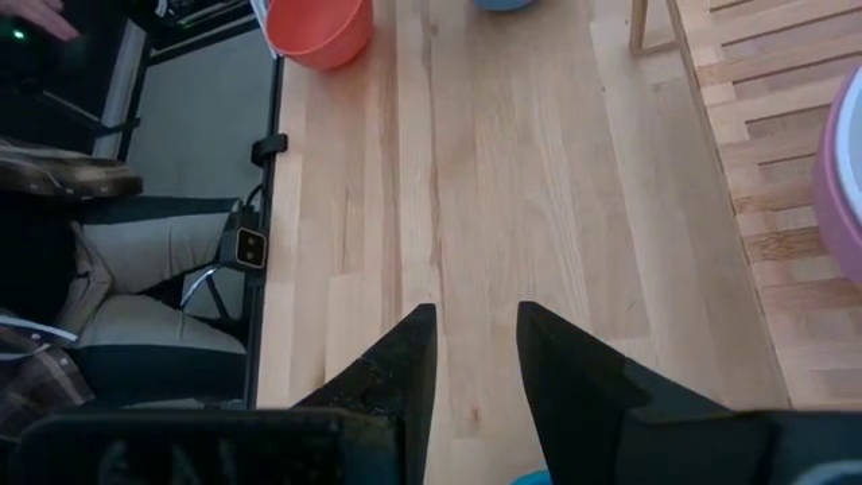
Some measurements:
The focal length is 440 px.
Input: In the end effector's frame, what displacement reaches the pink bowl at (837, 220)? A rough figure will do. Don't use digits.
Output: one hundred forty-five millimetres to the right, six millimetres up and sixty-two millimetres forward
